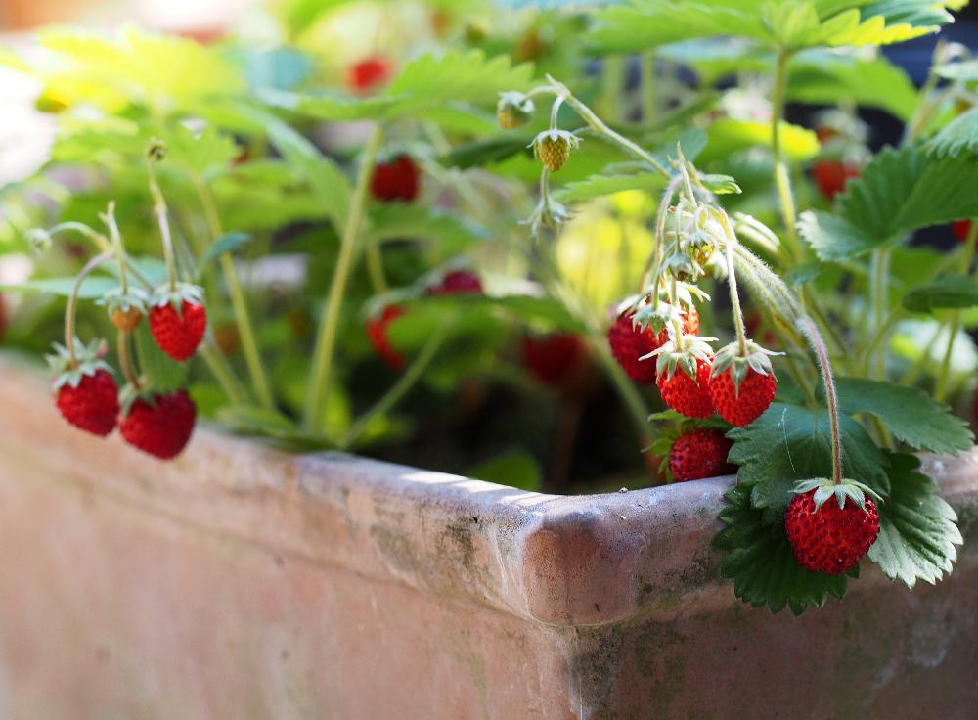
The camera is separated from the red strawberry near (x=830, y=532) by 26 cm.
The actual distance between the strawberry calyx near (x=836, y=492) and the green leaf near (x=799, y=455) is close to 2 cm.
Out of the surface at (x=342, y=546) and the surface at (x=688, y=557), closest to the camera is the surface at (x=688, y=557).
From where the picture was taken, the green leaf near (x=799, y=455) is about 27 cm away.
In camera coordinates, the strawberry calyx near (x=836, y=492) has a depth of 26 cm.
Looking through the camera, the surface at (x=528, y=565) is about 26 cm away.
